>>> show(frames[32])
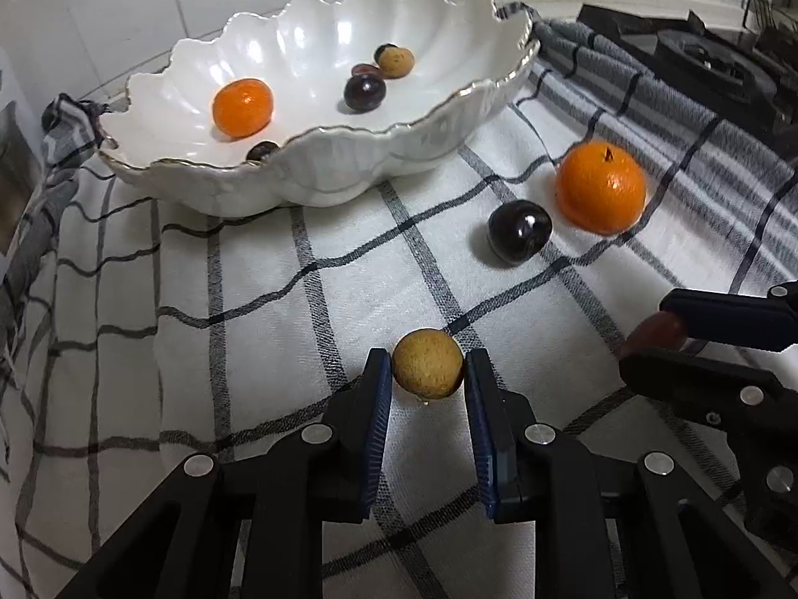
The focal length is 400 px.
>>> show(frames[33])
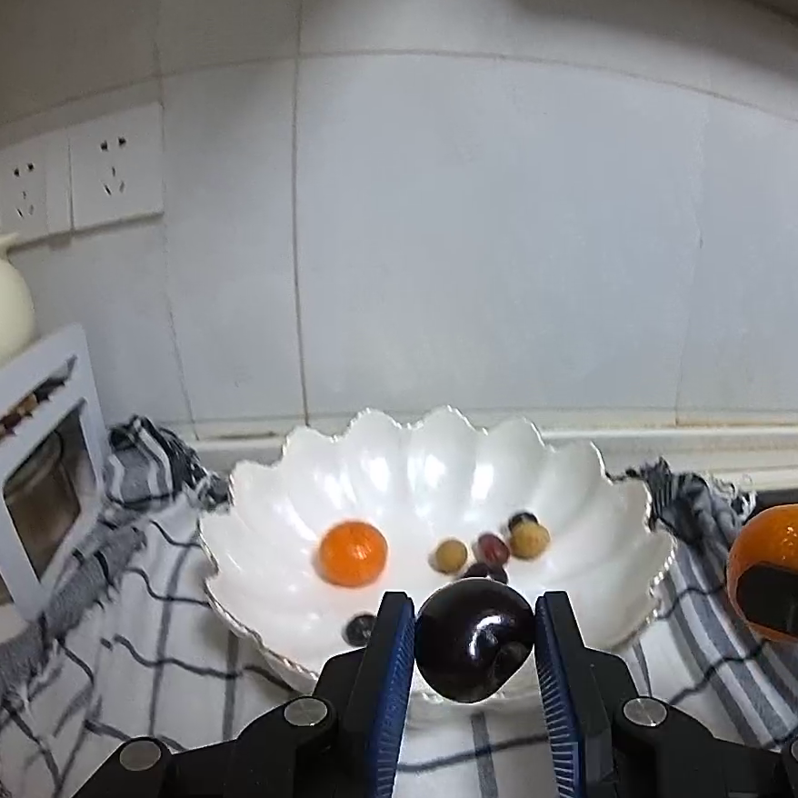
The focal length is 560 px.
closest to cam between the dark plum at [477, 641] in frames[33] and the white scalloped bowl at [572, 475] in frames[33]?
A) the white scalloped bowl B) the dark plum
B
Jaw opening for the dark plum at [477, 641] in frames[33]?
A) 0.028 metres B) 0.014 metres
A
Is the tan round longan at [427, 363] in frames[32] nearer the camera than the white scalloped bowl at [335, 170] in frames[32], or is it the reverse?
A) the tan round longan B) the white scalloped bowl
A
